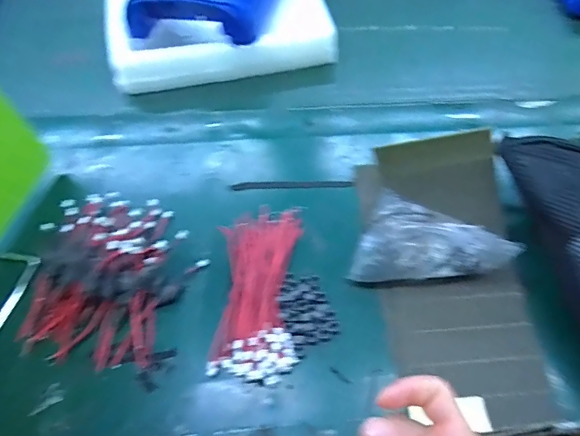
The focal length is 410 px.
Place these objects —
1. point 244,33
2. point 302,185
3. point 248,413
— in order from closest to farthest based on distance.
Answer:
point 248,413, point 302,185, point 244,33

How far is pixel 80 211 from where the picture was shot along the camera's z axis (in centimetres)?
47.1

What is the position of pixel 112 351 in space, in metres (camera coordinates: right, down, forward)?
(-0.150, 0.118, 0.384)

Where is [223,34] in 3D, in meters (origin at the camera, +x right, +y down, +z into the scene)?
(-0.076, -0.225, 0.546)

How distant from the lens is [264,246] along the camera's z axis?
420 millimetres

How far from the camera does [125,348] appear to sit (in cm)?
38.5

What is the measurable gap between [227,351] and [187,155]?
242 millimetres

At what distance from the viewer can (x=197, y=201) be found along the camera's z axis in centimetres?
46.8

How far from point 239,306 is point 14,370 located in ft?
0.626

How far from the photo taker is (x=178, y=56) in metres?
0.542

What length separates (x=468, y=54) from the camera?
601 millimetres

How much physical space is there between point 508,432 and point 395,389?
0.467 feet

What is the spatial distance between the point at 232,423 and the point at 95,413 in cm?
11.1

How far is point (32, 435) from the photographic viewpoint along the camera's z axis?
0.352 m

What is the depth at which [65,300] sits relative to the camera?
0.407 m

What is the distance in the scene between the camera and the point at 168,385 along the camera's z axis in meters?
0.361

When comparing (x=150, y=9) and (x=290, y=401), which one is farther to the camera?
(x=150, y=9)

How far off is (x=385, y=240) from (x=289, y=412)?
166 mm

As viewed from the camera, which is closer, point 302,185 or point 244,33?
point 302,185

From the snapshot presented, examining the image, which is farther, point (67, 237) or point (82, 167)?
point (82, 167)

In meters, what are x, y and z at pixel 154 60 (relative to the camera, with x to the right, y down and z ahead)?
(-0.155, -0.186, 0.541)

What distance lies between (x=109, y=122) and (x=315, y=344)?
37.5 centimetres

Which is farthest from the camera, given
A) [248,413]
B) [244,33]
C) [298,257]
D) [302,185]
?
[244,33]
